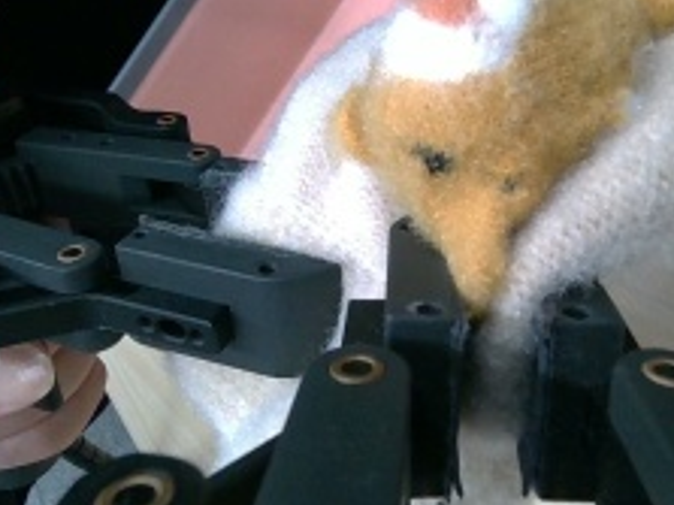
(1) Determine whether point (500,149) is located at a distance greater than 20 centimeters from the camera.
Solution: no
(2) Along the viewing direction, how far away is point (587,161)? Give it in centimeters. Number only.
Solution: 8.0
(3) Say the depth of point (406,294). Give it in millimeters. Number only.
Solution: 79
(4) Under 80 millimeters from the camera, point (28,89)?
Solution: no
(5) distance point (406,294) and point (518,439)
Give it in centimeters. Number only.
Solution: 2.8
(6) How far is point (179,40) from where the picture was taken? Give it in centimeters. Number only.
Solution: 38.1
